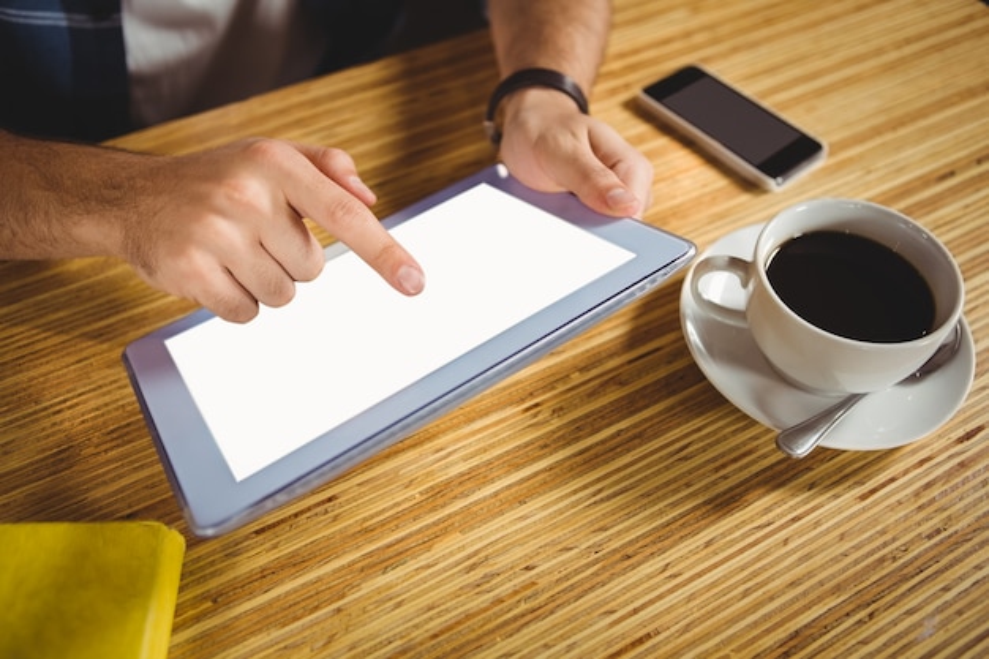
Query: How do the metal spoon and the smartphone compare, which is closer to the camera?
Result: That would be the metal spoon.
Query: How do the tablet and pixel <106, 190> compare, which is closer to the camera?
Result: That would be the tablet.
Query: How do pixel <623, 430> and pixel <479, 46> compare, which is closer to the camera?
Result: That would be pixel <623, 430>.
